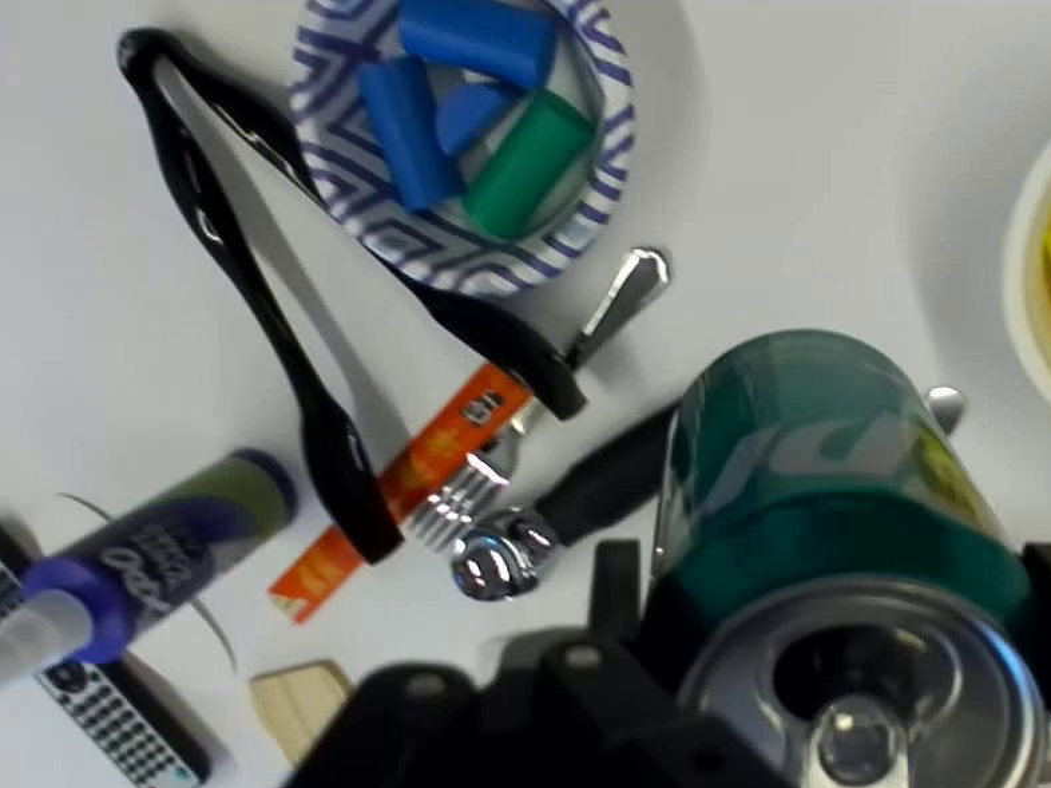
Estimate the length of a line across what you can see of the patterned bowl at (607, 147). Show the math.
Physical span ≈ 14.5 cm
Edges: (301, 149), (631, 149)
Span in pixels = 631 - 301 = 330 px
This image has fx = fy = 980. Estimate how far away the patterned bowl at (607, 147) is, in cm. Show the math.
Depth = focal length × physical span / span in pixels = 980 × 14.5 / 330 = 43.1 cm
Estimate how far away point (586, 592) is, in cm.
52.0
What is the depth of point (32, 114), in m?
0.493
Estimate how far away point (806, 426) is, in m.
0.168
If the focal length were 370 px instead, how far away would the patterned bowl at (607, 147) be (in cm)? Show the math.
Depth = focal length × physical span / span in pixels = 370 × 14.5 / 330 = 16.3 cm
